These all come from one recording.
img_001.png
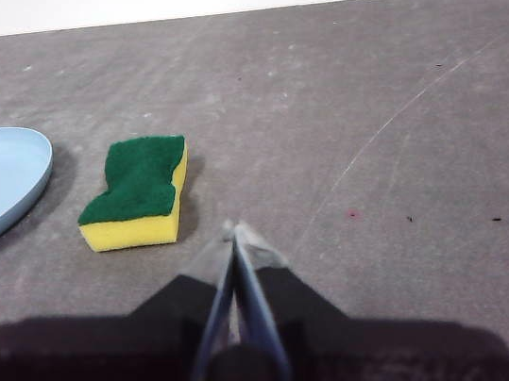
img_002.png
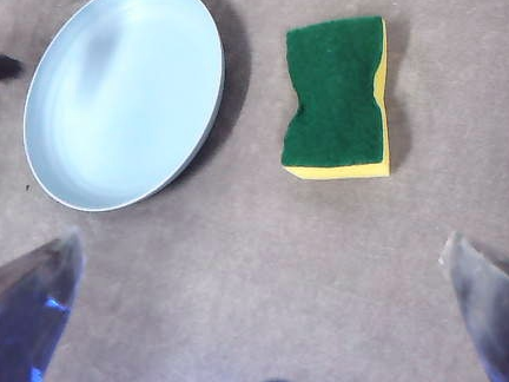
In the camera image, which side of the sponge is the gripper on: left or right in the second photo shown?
left

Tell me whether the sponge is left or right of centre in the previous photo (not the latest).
left

